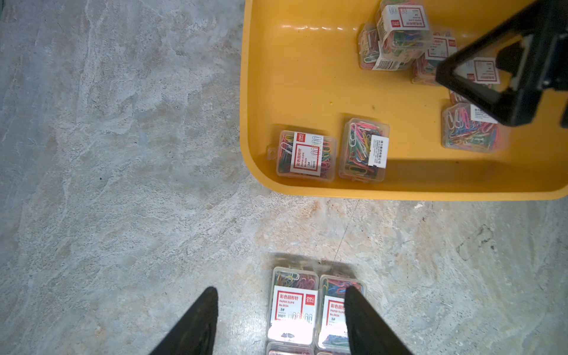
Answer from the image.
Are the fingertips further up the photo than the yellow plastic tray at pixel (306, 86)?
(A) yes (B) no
(B)
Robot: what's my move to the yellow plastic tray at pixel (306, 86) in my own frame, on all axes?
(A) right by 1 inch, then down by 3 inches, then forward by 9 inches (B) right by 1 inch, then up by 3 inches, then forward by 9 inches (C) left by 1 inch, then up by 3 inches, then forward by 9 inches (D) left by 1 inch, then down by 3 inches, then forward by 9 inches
(B)
